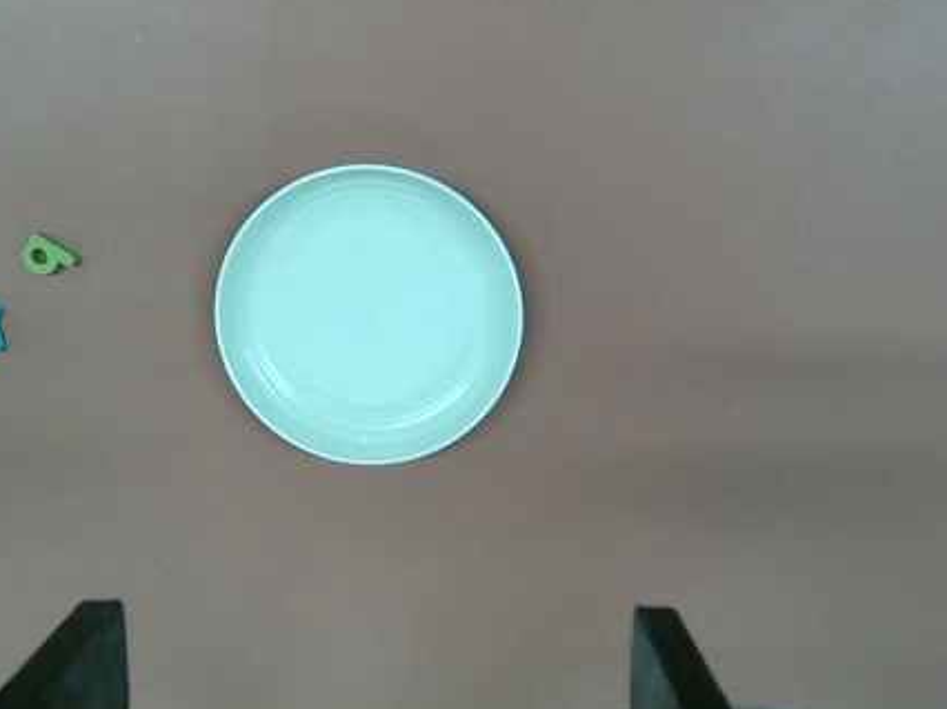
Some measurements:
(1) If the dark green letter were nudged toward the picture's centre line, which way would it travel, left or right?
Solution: Right.
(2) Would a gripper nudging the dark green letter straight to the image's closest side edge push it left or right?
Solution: Left.
